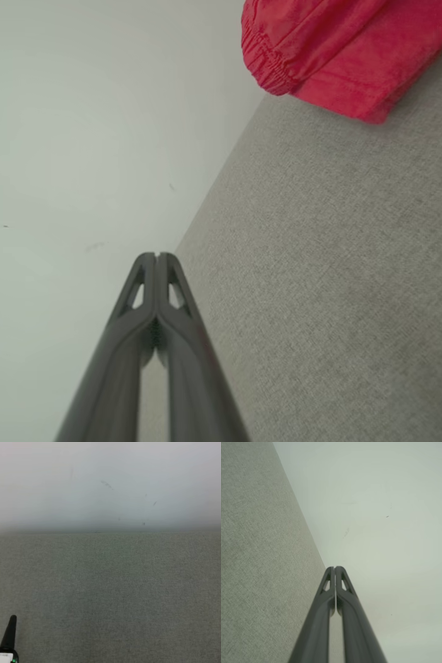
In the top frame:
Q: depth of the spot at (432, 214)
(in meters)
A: Close to 0.19 m.
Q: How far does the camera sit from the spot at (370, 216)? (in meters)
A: Roughly 0.22 m from the viewpoint.
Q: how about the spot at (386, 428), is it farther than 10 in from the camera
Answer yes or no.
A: No
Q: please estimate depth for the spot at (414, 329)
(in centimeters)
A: About 17 cm from the camera.
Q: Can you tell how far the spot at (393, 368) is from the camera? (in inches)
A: That's 7 in.
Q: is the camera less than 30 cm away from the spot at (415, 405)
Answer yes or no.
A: Yes
